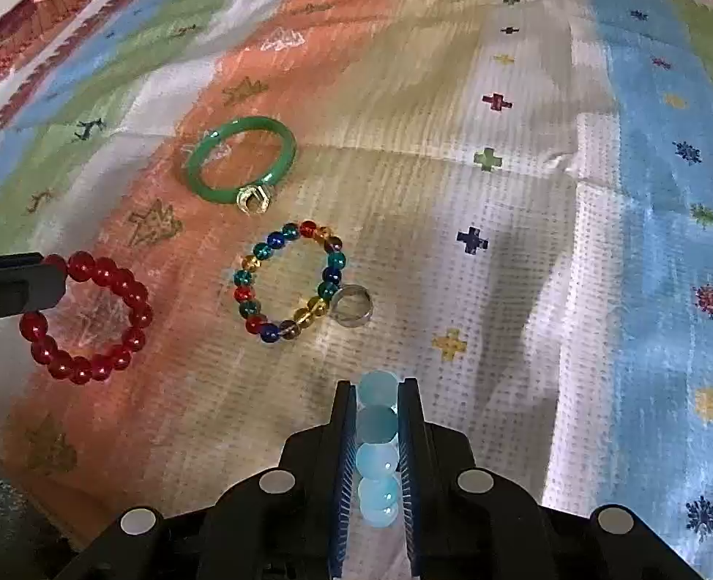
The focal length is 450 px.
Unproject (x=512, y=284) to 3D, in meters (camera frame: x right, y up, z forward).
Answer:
(0.077, 0.003, 0.213)

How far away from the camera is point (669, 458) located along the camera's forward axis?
0.529 feet

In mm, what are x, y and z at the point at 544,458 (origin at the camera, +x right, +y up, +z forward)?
(79, -72, 171)

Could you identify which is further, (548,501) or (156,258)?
(156,258)

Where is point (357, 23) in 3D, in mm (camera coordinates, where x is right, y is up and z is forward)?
(-2, 239, 355)

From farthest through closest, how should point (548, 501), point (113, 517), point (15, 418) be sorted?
1. point (15, 418)
2. point (113, 517)
3. point (548, 501)

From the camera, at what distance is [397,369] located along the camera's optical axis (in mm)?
203

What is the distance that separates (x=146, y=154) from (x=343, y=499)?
0.31 meters

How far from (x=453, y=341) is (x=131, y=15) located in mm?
581

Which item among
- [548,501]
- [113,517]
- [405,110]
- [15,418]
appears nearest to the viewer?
[548,501]

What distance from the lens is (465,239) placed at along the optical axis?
228mm

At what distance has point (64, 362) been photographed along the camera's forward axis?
0.500 feet

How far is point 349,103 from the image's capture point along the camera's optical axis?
0.29m

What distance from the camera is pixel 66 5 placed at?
1.826 feet

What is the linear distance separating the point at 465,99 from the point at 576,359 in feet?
0.61

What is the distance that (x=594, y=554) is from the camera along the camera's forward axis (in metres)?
0.06

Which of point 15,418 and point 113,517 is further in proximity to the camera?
point 15,418

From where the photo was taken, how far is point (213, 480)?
0.19 m

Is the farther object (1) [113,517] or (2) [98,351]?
(2) [98,351]

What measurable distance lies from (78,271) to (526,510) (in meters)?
0.17

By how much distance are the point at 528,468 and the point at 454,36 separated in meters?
0.33

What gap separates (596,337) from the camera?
194mm

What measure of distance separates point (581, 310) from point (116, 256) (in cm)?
27.2
